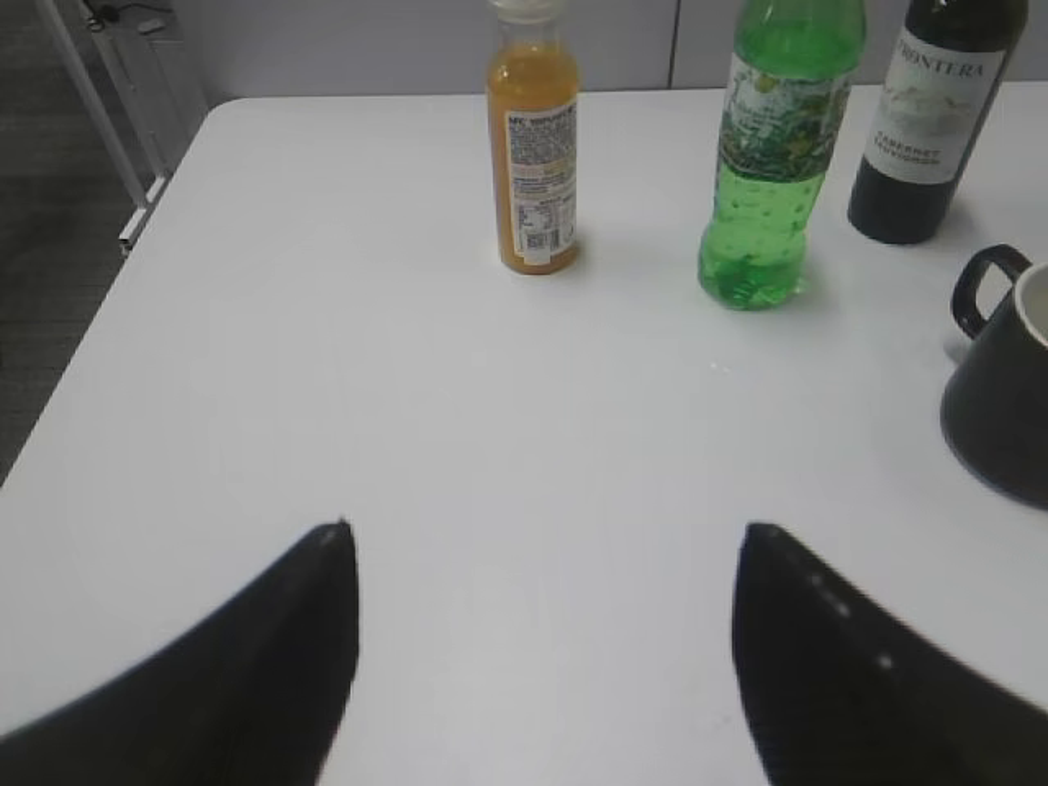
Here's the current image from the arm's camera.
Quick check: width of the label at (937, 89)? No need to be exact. Approx. 53 millimeters
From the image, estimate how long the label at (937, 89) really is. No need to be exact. Approx. 80 millimeters
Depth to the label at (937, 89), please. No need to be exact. Approx. 441 millimeters
